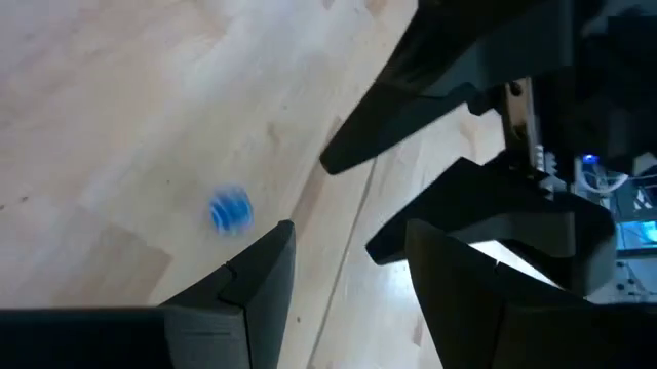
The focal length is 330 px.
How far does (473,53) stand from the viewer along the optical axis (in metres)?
0.10

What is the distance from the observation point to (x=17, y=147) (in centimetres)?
12.1

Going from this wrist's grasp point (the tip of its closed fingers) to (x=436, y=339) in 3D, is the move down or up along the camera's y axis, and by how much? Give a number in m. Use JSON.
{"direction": "down", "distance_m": 0.022}

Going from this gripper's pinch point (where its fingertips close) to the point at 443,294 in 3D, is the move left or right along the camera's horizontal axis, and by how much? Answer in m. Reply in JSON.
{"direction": "right", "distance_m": 0.018}

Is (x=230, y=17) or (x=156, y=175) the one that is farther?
(x=230, y=17)

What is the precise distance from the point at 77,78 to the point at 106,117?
19mm

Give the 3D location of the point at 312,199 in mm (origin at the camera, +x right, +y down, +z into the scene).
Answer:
(-9, 10, 204)

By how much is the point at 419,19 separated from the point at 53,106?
0.14 meters

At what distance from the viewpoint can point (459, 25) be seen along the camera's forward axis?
0.10 m

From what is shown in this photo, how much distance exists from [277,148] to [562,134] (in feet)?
0.45

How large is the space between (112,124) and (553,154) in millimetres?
184

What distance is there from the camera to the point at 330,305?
0.19 metres

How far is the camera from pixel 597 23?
10.2cm

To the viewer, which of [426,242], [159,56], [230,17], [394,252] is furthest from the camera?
[230,17]

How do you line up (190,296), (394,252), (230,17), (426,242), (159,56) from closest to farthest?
1. (190,296)
2. (426,242)
3. (394,252)
4. (159,56)
5. (230,17)

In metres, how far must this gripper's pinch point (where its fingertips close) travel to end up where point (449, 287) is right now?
0.04

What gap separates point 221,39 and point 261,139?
6.2 centimetres

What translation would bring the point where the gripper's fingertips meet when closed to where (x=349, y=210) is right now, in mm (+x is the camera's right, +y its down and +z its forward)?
(4, 0, 112)

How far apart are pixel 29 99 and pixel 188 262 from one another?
8.8 cm

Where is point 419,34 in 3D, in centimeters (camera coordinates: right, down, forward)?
(3.3, -5.3, 11.9)

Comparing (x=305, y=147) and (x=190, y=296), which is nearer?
(x=190, y=296)

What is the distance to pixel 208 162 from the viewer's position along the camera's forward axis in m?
0.17

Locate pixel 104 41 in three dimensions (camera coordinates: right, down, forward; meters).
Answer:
(-0.100, -0.064, 0.150)

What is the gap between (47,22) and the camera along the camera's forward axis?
0.451 feet

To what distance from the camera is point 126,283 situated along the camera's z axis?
0.432 feet

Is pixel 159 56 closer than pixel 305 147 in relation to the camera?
Yes

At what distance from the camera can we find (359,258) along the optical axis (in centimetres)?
21.5
